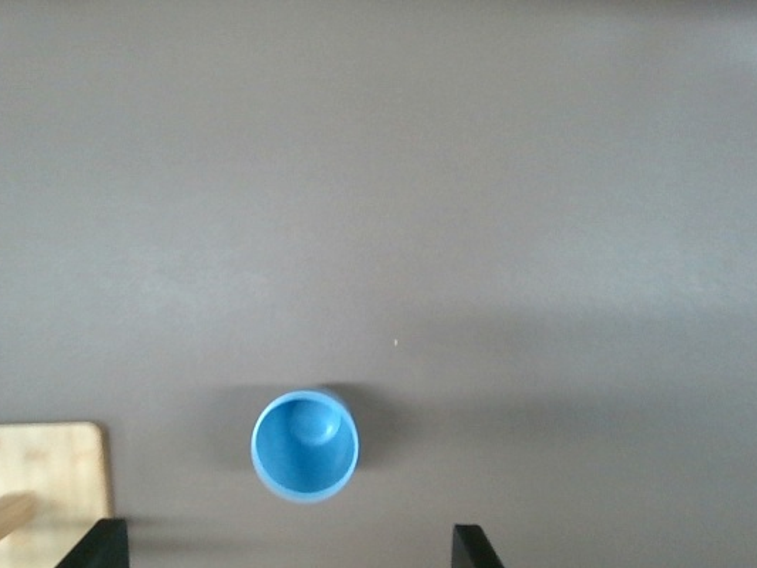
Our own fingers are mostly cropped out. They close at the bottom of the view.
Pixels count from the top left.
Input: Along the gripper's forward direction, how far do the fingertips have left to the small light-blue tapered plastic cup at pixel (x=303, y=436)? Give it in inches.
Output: 13.1 in
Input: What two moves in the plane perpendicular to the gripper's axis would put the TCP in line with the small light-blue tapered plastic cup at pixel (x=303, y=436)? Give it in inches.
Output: left: 0.4 in and down: 1.9 in
